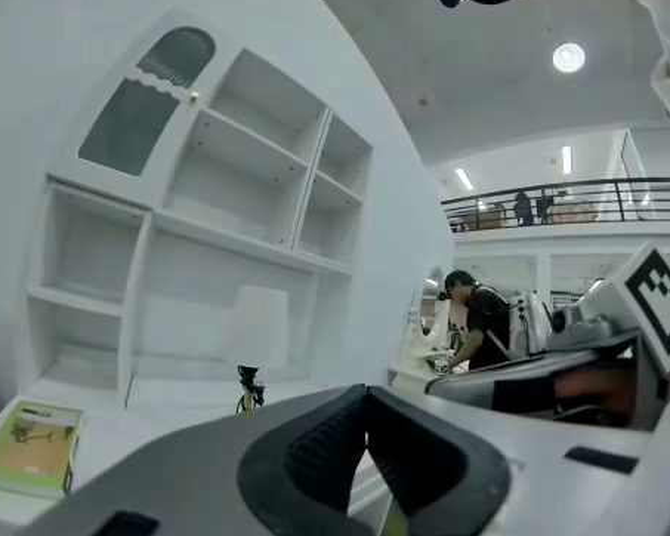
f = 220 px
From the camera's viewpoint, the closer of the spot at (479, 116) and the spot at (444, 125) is the spot at (479, 116).
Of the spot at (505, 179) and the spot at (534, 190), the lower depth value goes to the spot at (534, 190).
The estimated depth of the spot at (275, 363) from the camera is 0.50 meters.
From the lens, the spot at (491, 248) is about 3.68 meters away.
